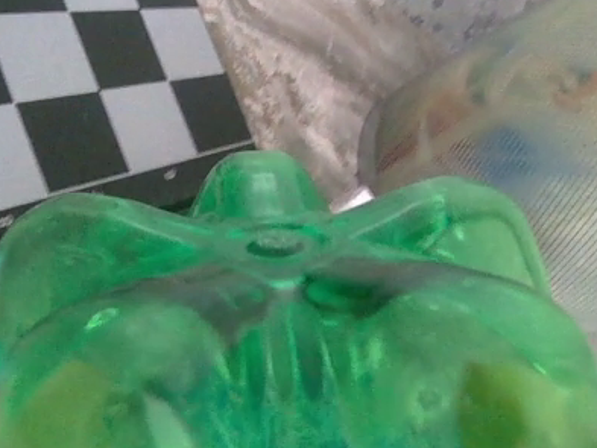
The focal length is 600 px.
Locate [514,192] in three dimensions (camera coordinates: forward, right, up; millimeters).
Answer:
(349, 124, 19)

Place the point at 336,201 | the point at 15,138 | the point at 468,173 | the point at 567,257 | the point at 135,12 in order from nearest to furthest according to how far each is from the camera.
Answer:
the point at 15,138, the point at 135,12, the point at 567,257, the point at 468,173, the point at 336,201

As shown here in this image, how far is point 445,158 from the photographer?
38.3 centimetres

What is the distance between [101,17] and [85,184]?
85 millimetres

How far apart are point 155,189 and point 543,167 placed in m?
0.212

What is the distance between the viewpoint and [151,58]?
0.283m

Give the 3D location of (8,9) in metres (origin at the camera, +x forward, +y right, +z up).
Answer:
(0.237, -0.122, 0.090)

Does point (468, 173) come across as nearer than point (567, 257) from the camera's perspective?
No

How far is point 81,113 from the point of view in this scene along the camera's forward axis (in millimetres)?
249

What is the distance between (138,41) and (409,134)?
20.8 cm

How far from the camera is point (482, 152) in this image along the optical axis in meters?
0.363

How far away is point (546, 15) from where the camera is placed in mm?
361

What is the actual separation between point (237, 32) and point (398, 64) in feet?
0.607

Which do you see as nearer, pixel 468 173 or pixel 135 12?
pixel 135 12

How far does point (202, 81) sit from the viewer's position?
303 millimetres

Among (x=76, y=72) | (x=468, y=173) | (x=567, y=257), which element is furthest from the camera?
(x=468, y=173)

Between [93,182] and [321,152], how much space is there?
20.3 cm

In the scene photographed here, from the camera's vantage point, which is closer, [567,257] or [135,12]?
[135,12]

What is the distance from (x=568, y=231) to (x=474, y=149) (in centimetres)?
7.2

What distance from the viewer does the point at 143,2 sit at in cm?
28.9

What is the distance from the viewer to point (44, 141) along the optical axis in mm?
235

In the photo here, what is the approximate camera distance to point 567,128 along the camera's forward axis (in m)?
0.323

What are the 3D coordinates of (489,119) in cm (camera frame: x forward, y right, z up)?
(36.2, 11.5, 6.4)
